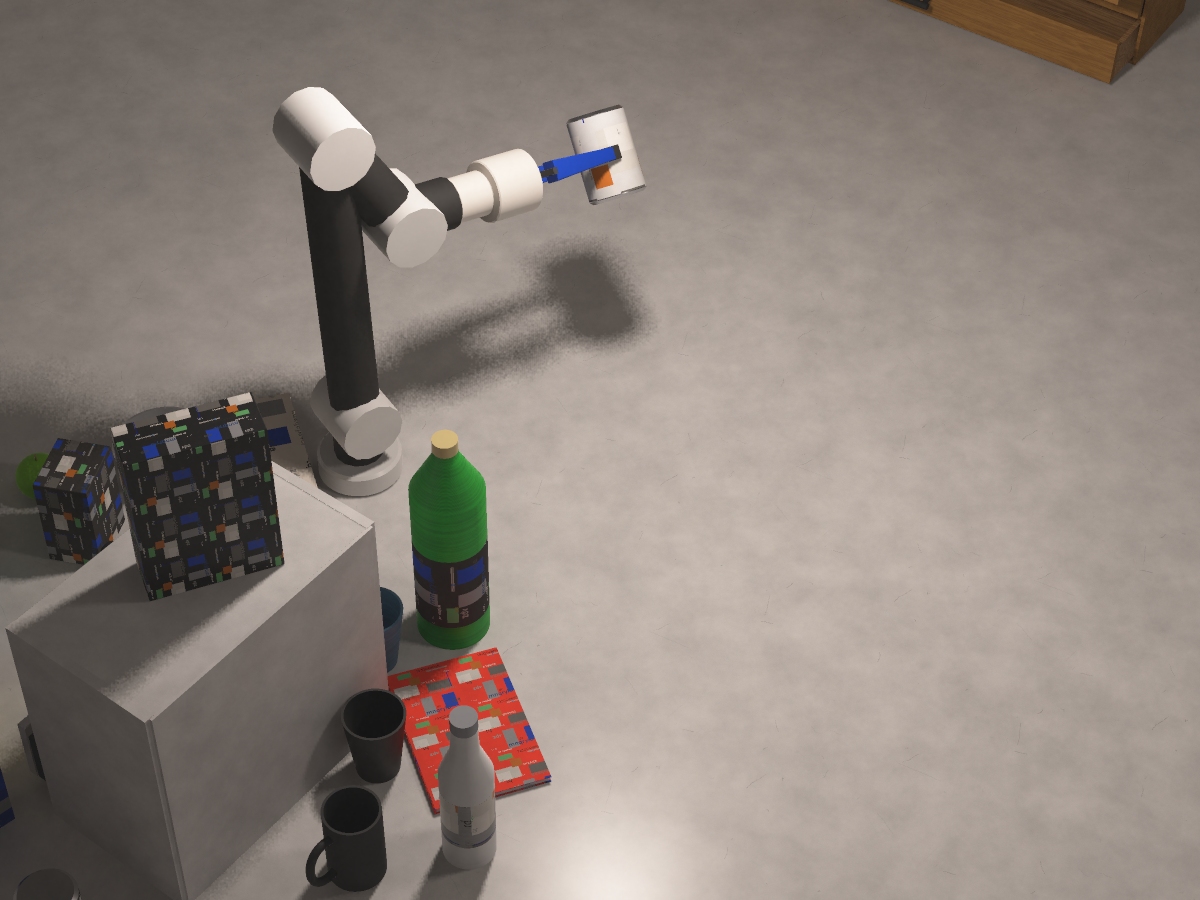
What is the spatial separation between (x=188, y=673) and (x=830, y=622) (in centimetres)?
84.0

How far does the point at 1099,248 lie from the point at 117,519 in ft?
4.706

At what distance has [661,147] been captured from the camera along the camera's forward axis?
338.6 centimetres

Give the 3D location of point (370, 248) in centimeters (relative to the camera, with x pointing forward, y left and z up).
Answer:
(321.1, 32.7, 28.7)

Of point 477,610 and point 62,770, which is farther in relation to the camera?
point 477,610

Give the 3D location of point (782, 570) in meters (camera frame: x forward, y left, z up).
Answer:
(2.788, -0.226, -0.149)

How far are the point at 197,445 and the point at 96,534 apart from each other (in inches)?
23.35

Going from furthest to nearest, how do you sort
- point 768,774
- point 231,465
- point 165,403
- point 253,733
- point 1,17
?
point 1,17, point 165,403, point 768,774, point 253,733, point 231,465

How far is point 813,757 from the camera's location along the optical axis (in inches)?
101.78

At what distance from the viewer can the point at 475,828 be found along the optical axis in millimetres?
2419

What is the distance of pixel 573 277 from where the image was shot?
3173mm

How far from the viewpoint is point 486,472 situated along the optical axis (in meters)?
2.900

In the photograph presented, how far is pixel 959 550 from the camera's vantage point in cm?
281.5

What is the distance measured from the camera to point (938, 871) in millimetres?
2478

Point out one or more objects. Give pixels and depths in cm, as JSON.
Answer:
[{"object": "bottle", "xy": [467, 795], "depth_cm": 237.5}, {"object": "cup", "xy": [375, 733], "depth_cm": 256.8}]

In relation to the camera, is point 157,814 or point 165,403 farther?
point 165,403

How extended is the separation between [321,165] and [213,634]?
0.545 meters

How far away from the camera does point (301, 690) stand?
2425mm
